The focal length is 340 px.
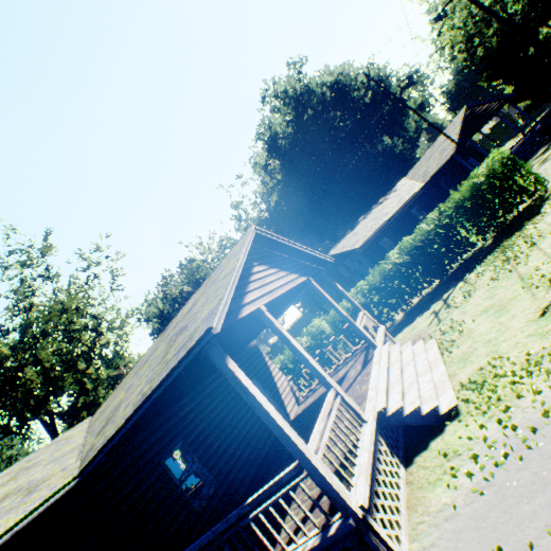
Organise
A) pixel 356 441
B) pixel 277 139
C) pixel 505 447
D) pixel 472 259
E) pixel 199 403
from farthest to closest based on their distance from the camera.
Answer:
pixel 277 139 > pixel 472 259 > pixel 199 403 > pixel 356 441 > pixel 505 447

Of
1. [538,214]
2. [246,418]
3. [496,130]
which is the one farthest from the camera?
[496,130]

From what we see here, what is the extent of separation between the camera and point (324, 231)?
50690 millimetres

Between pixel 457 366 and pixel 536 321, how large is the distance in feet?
7.03

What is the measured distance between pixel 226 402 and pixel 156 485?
13.5 ft

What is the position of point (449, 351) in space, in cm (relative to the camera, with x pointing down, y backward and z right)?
(210, -1015, 491)

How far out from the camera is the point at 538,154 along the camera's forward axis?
1009 inches

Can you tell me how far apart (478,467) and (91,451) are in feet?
22.8

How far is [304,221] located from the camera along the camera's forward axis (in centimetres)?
5193

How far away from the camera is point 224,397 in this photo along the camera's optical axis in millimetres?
12696

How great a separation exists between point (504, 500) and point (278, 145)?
52628 mm

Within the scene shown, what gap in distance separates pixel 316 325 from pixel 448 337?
8956mm

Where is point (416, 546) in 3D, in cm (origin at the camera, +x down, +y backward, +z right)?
(409, -563, 213)

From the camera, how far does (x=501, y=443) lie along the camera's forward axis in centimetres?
592

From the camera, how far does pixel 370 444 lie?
22.6 feet

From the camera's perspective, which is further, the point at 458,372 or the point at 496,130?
the point at 496,130

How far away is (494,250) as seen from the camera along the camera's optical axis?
14.6 m

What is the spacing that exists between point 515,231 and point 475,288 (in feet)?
12.3

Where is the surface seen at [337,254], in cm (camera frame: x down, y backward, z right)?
(-208, -3218, 571)

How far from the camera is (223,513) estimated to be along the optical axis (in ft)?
31.2

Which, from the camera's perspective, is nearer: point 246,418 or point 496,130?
point 246,418

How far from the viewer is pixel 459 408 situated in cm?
766

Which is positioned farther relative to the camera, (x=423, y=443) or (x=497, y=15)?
(x=497, y=15)
